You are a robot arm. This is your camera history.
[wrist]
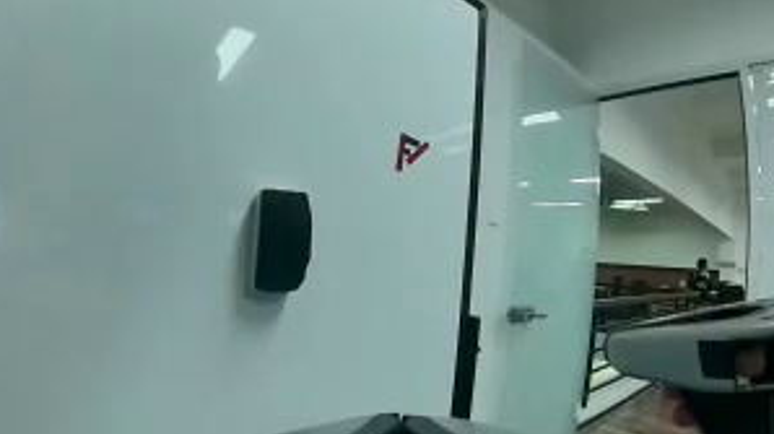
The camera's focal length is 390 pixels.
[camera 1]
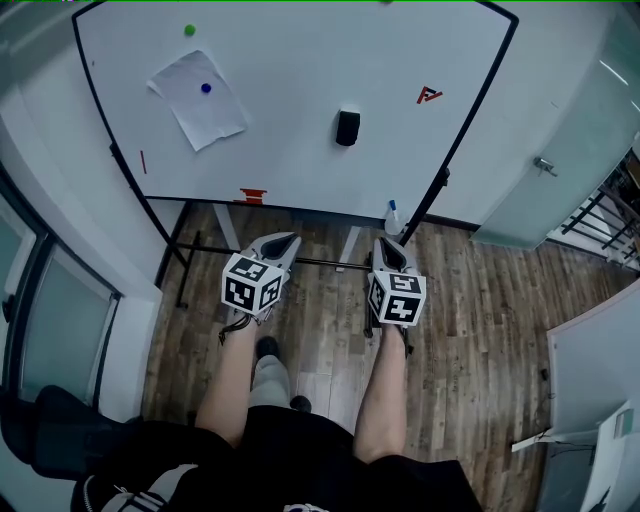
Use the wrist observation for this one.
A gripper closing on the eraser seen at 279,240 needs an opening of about 3 inches.
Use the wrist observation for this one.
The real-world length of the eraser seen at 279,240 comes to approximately 5 inches.
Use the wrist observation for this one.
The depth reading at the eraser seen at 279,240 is 16 inches.
